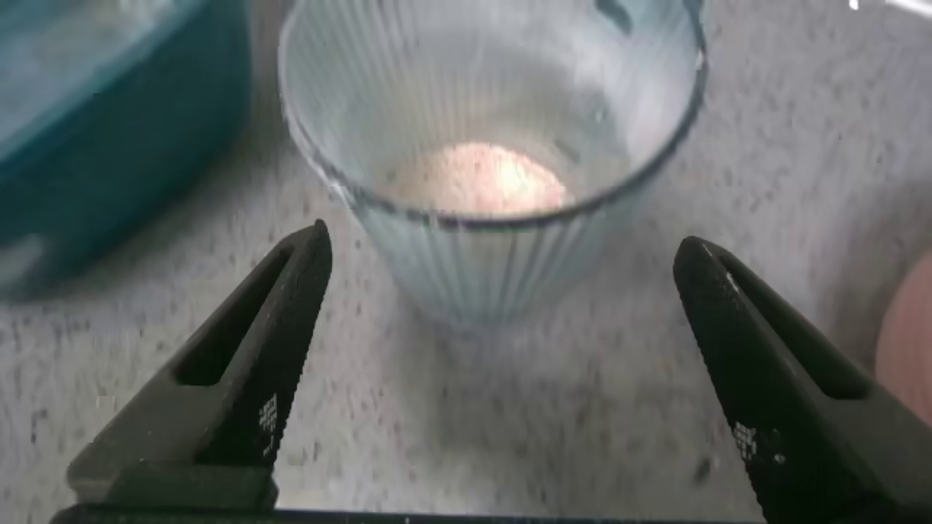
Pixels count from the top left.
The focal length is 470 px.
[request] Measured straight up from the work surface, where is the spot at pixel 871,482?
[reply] ~10.8 cm
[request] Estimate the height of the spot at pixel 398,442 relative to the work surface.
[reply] ~0.0 cm
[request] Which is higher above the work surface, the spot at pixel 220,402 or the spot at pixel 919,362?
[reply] The spot at pixel 220,402
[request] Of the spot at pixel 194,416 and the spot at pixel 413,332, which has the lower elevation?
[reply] The spot at pixel 413,332
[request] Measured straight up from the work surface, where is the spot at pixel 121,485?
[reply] ~11.4 cm
